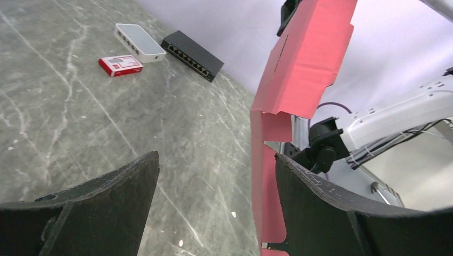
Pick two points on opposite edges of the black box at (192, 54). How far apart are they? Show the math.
Physical size ≈ 15.8 cm
Endpoints: (166, 36), (217, 72)
Size in pixels = √((217 − 166)² + (72 − 36)²) = 62 px
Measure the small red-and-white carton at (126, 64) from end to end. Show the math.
Physical size ≈ 7.2 cm
Endpoints: (102, 67), (140, 63)
Size in pixels = √((140 − 102)² + (67 − 63)²) = 38 px
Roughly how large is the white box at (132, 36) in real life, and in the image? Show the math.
Physical size ≈ 11.5 cm
Endpoints: (119, 23), (157, 61)
Size in pixels = √((157 − 119)² + (61 − 23)²) = 54 px
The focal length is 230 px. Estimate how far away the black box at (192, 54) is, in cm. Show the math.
Distance from the camera = focal length × physical size / size in pixels = 230 × 15.8 / 62 = 58.6 cm
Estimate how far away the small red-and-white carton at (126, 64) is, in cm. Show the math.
Distance from the camera = focal length × physical size / size in pixels = 230 × 7.2 / 38 = 43.6 cm
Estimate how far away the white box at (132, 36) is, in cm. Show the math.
Distance from the camera = focal length × physical size / size in pixels = 230 × 11.5 / 54 = 49.0 cm
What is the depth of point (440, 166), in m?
0.900
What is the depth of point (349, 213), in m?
0.061
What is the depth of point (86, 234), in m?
0.072
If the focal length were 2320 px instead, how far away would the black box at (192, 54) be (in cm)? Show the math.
Distance from the camera = focal length × physical size / size in pixels = 2320 × 15.8 / 62 = 591.2 cm
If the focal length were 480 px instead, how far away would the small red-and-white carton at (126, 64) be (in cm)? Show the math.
Distance from the camera = focal length × physical size / size in pixels = 480 × 7.2 / 38 = 90.9 cm
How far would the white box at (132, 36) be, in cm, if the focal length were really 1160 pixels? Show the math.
Distance from the camera = focal length × physical size / size in pixels = 1160 × 11.5 / 54 = 247.0 cm
